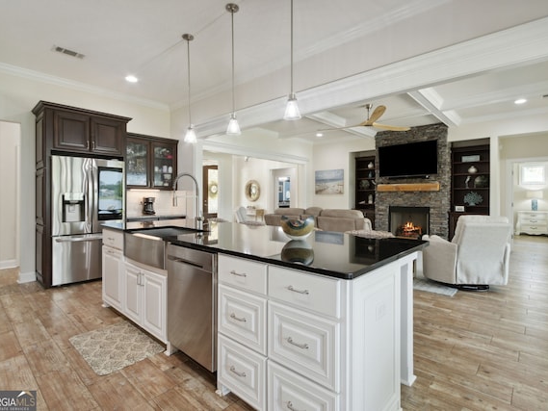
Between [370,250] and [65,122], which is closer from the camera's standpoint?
[370,250]

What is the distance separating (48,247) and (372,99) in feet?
14.9

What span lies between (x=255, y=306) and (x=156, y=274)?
1157 millimetres

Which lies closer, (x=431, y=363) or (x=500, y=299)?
(x=431, y=363)

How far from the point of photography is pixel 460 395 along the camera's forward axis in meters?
1.86

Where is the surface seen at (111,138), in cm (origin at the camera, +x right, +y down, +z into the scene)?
(-249, -103, 467)

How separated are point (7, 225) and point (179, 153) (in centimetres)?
318

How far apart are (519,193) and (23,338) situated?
40.5ft

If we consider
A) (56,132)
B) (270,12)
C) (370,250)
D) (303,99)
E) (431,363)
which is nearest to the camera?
(370,250)

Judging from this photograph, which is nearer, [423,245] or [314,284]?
[314,284]

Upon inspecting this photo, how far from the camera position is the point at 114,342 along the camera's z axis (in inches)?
103

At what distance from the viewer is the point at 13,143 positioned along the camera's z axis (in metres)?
5.26

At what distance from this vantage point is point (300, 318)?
4.63ft

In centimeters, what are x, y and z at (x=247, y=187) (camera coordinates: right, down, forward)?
(-94, -65, 1062)

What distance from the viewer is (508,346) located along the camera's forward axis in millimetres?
2429

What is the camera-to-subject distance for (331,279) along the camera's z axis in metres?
1.28

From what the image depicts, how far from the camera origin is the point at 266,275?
5.15ft

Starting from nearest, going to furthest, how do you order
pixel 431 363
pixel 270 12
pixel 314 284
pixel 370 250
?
pixel 314 284
pixel 370 250
pixel 431 363
pixel 270 12

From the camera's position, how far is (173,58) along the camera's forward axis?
391cm

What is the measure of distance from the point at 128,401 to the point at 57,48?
13.2 ft

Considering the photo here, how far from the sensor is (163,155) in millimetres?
5679

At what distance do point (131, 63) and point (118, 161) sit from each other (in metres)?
1.48

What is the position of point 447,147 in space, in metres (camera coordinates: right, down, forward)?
(4.01, -1.33, 6.77)
